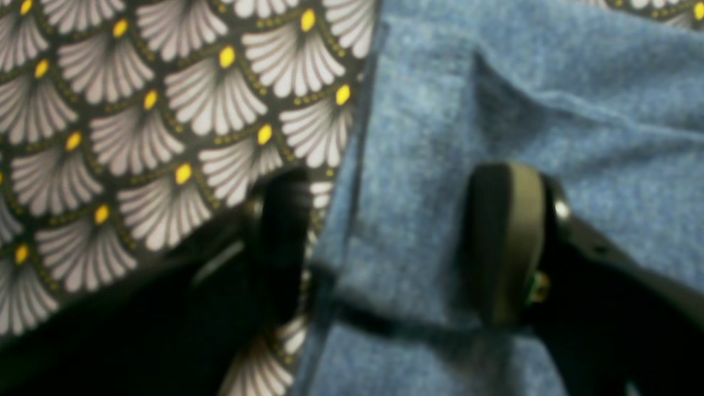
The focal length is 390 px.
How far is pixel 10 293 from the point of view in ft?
0.463

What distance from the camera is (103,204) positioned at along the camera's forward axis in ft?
0.455

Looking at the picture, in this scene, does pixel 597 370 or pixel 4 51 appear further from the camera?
pixel 4 51

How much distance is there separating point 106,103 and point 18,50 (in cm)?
4.0

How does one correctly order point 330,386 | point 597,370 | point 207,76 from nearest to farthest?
point 597,370 → point 330,386 → point 207,76

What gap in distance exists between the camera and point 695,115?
109 mm

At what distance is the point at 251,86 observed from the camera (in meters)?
0.134

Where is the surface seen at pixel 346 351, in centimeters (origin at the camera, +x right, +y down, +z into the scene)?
(-0.1, 4.1, 10.1)

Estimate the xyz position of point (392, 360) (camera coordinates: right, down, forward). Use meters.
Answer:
(0.011, 0.043, 0.100)

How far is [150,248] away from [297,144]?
0.059 metres

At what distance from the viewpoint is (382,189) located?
3.92 inches

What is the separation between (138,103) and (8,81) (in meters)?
0.051

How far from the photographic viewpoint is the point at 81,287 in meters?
0.137

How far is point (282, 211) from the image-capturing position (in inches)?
3.80

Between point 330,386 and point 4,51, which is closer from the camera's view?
point 330,386

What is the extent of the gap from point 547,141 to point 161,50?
0.130 m

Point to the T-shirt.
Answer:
(642, 133)

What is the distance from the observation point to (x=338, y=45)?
131 millimetres
